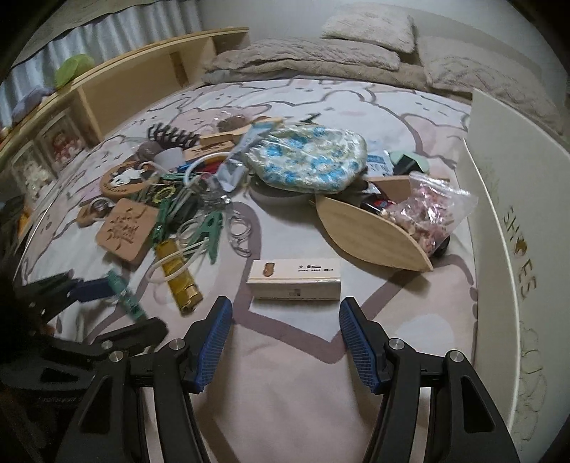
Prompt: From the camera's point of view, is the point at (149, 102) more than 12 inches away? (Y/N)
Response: Y

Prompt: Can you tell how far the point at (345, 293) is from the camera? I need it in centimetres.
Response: ~13.5 centimetres

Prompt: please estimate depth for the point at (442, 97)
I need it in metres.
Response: ~0.436 metres

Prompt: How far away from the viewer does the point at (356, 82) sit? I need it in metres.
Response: ~0.532 metres

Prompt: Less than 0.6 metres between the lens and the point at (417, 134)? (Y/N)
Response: Y

